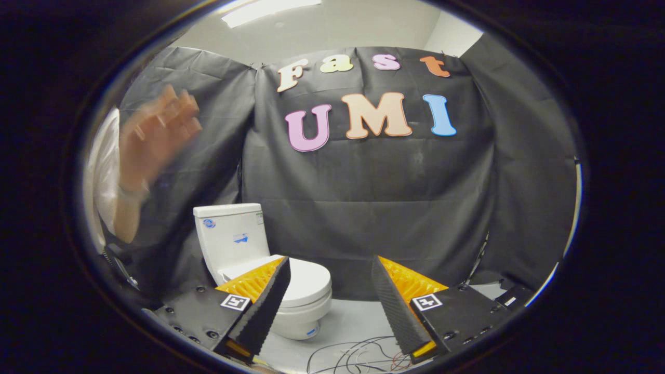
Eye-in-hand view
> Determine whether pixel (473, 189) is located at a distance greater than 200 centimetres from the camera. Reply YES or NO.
NO
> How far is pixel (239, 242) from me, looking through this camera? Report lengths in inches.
26.5 inches
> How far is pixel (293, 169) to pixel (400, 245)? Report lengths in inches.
29.1 inches
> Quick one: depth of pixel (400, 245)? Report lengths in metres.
0.774 metres
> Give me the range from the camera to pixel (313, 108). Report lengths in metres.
0.856 metres
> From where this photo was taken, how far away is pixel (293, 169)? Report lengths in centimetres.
93.3 centimetres
